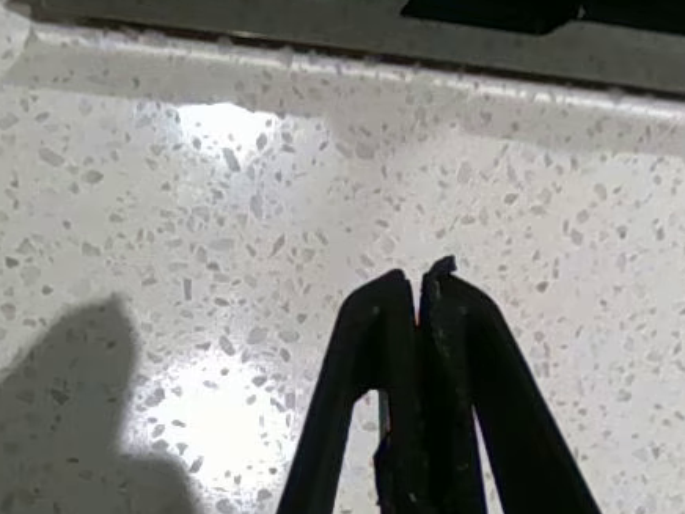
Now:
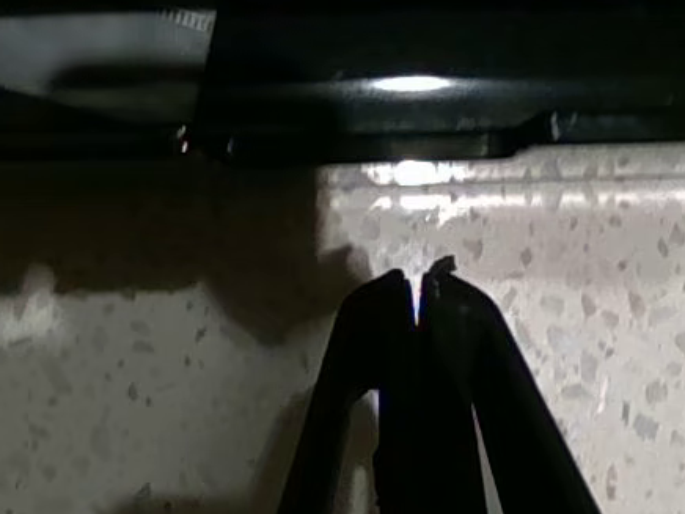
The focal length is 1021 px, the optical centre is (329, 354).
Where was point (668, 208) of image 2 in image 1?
[593, 110]
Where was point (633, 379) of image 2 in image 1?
[570, 207]
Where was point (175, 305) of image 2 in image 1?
[309, 126]
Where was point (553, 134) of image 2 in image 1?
[579, 13]
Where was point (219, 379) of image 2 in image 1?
[332, 175]
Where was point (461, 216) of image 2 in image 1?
[479, 97]
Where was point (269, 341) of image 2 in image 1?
[364, 156]
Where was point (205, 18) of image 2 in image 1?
out of view
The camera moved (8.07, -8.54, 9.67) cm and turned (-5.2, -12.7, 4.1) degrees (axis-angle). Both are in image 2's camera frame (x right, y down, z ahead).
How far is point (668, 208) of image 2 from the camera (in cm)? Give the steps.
In image 1: (593, 110)
Lens distortion: small
Without the rotation = (593, 110) rotated by (5.2, 12.7, -4.1) degrees = (841, -47)
Shift in y = -47 - 208 = -255 px
Pixels from centre = -47 - 354 = -401 px
Depth = (focal length * move down - pixels from centre * move ahead) / shift = (1021 * (-8.54) - (-401) * 9.67) / (-255) = (-8719.34 - (-3877.67)) / (-255) = -4841.67 / (-255) = 19.0 cm
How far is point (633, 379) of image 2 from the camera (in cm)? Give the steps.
In image 1: (570, 207)
Lens distortion: small
Without the rotation = (570, 207) rotated by (5.2, 12.7, -4.1) degrees = (818, 67)
Shift in y = 67 - 379 = -312 px
Pixels from centre = 67 - 354 = -287 px
Depth = (focal length * move down - pixels from centre * move ahead) / shift = (1021 * (-8.54) - (-287) * 9.67) / (-312) = (-8719.34 - (-2775.29)) / (-312) = -5944.05 / (-312) = 19.1 cm
